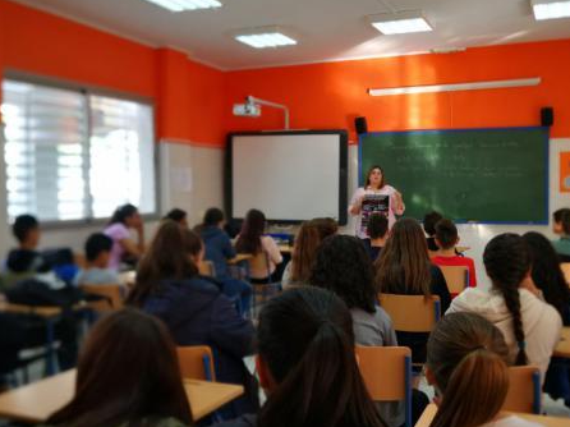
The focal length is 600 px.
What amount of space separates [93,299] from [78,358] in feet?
0.22

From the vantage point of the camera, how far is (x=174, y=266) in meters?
1.24

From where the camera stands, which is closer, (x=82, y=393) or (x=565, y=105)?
(x=82, y=393)

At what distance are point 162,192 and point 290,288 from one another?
0.43 m

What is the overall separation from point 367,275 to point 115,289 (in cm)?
187

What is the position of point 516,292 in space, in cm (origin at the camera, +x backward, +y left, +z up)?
(-246, -95, -32)

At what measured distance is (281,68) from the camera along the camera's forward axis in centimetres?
479

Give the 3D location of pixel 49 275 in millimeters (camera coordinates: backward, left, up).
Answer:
(-620, 243, -64)

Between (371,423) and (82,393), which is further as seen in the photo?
(371,423)

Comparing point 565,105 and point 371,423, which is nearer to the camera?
point 371,423

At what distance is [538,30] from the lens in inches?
207

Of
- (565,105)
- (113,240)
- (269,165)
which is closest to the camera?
(113,240)

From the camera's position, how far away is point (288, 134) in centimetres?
717

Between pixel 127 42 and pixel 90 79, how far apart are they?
1.48 m

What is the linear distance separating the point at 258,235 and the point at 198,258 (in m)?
4.10

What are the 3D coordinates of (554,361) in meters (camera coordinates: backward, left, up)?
(-3.03, -1.36, -0.75)

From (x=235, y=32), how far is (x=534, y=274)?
420cm

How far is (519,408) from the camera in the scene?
2150mm

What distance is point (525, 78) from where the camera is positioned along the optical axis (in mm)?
4103

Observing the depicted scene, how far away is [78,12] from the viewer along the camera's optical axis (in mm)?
1206

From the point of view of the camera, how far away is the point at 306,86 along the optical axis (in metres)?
4.87

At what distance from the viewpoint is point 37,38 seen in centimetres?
79

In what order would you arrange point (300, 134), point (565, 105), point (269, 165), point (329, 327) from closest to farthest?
1. point (329, 327)
2. point (565, 105)
3. point (300, 134)
4. point (269, 165)
